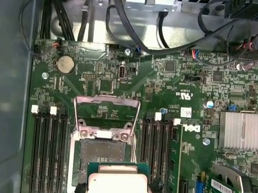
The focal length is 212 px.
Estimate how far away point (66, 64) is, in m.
0.24
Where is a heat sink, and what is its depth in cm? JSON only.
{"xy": [240, 129], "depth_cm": 23.6}
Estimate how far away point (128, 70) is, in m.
0.25
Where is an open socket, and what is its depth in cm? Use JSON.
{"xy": [103, 157], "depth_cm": 24.4}
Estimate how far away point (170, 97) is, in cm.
25.1
